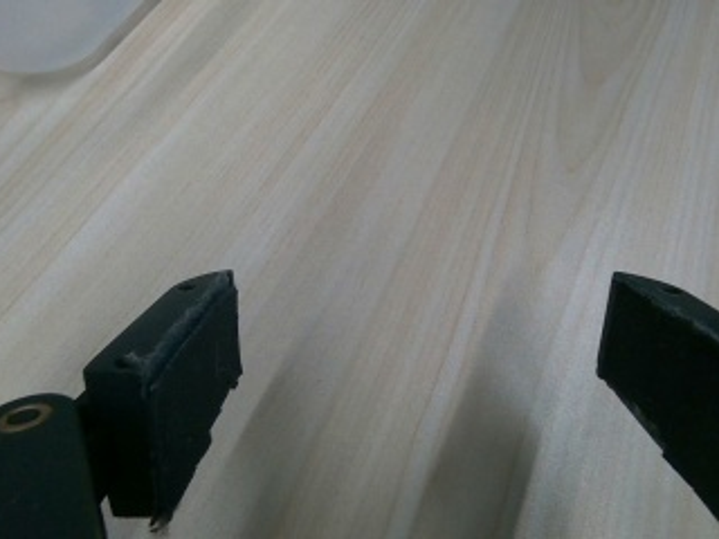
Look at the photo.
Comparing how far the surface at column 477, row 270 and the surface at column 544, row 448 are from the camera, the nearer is the surface at column 544, row 448.
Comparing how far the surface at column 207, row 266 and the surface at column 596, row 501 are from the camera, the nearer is the surface at column 596, row 501.
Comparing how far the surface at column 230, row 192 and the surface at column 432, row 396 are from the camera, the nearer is the surface at column 432, row 396.
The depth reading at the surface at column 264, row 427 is 12 cm.
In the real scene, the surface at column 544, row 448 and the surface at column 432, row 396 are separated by 3 cm, point to point.
